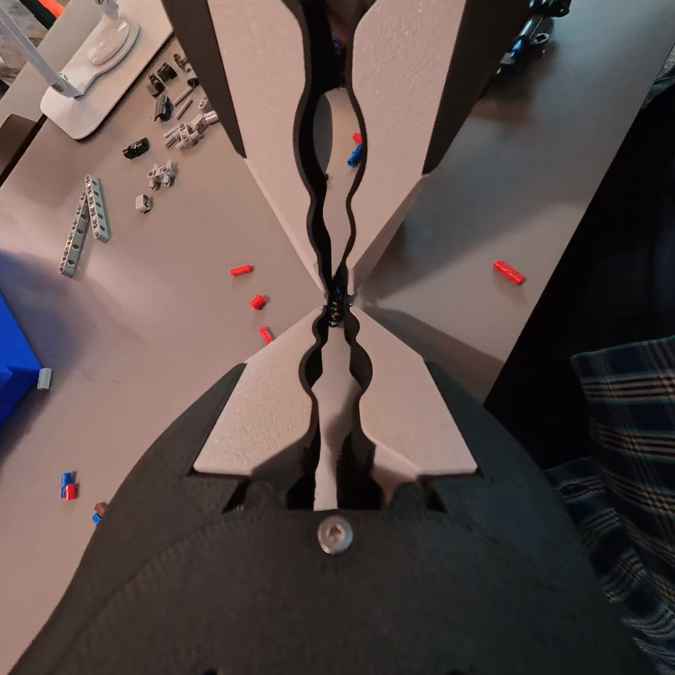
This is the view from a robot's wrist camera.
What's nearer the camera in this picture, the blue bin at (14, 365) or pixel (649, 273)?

Pixel (649, 273)

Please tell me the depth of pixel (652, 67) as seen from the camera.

Approximately 144 millimetres

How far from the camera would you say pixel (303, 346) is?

Approximately 102 millimetres

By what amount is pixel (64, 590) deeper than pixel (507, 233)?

Approximately 32 millimetres

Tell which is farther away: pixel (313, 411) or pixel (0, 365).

Pixel (0, 365)

